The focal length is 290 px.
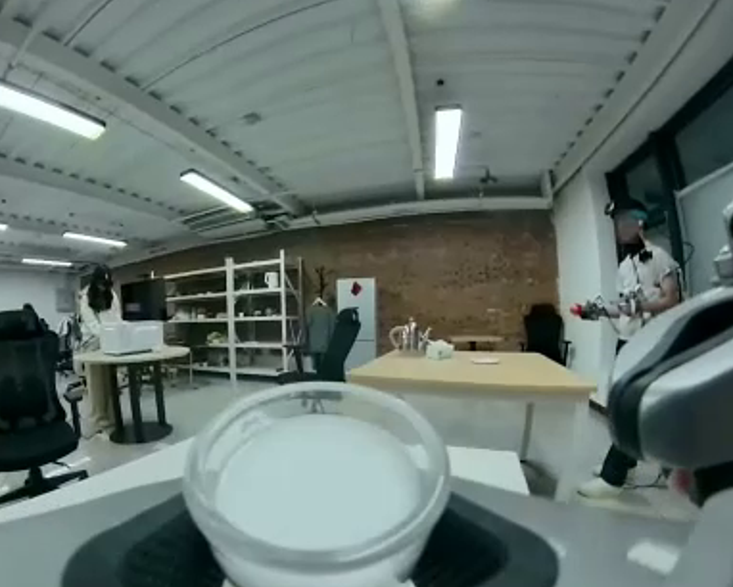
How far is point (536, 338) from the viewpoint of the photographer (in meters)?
3.256

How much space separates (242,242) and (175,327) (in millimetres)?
1767

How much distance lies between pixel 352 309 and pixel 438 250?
1832mm

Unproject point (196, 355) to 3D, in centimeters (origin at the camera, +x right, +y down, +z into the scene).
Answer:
(-254.3, 89.7, 380.4)

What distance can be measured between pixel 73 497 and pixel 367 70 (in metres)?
2.408

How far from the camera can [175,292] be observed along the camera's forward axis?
4217 millimetres

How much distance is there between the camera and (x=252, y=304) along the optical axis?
12.822 feet

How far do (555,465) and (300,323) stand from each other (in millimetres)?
3290

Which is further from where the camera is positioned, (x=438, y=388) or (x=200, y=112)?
(x=200, y=112)

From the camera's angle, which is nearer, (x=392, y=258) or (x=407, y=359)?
(x=407, y=359)

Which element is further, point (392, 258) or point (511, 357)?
point (392, 258)

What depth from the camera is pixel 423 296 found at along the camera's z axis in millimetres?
3766

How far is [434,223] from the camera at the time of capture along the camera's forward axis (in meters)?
3.804

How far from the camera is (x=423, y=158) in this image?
2.953 meters

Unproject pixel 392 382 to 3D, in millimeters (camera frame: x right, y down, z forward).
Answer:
(100, 326, 1035)

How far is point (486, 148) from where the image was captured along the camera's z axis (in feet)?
9.128

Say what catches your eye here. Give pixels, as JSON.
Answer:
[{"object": "cup", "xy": [315, 490]}]

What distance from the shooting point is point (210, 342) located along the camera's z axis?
357.8cm
